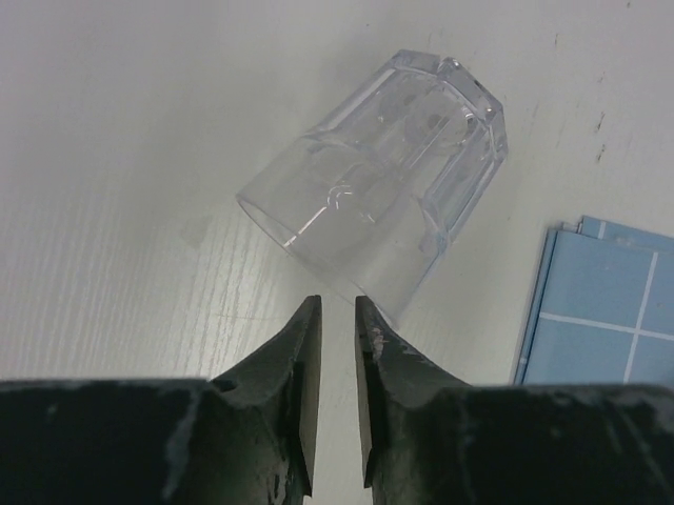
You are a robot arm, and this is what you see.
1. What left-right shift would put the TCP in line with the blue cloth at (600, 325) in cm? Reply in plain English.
Roughly 14.5 cm right.
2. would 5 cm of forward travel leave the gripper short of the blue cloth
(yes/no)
No
